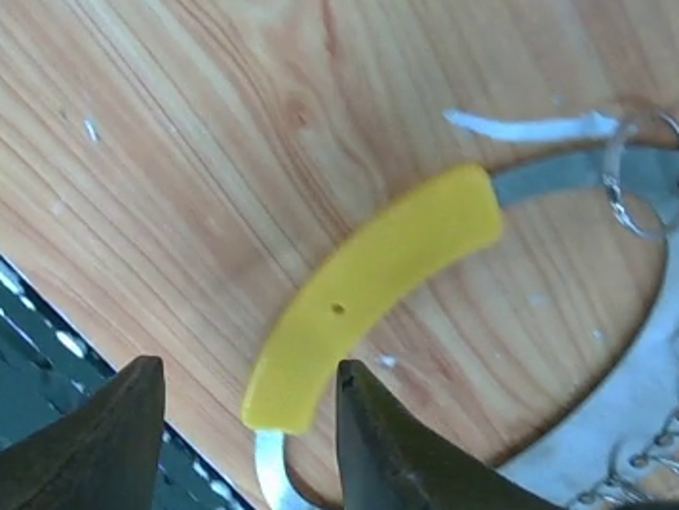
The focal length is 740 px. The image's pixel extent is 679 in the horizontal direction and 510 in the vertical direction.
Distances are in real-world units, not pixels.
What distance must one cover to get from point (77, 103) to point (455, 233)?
7.9cm

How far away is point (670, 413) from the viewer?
0.568ft

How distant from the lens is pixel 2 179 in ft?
0.491

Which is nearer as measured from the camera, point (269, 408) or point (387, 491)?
point (387, 491)

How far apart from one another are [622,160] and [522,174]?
0.72 inches

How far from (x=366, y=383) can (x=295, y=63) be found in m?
0.059

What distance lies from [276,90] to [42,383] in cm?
9.7

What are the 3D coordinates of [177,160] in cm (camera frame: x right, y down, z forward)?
(-3.2, -1.9, 14.7)

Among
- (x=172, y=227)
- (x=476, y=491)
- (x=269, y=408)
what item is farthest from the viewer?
(x=269, y=408)

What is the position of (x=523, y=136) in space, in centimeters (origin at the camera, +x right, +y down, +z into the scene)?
(3.4, -2.2, 14.2)

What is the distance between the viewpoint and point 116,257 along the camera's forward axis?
0.159 m

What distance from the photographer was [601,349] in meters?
0.167

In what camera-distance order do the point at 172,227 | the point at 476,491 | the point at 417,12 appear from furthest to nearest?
the point at 172,227 → the point at 417,12 → the point at 476,491

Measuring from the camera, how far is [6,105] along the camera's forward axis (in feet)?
0.464

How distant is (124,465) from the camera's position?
0.349 feet

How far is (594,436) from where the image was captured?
6.97 inches

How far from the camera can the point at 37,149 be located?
146mm

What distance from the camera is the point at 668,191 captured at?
14.5 centimetres

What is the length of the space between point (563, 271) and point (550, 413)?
0.130 feet

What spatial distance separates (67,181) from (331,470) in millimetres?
98

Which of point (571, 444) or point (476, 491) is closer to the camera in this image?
point (476, 491)

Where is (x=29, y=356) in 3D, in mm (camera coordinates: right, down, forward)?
(-76, 25, 175)

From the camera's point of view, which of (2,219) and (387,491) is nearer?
(387,491)
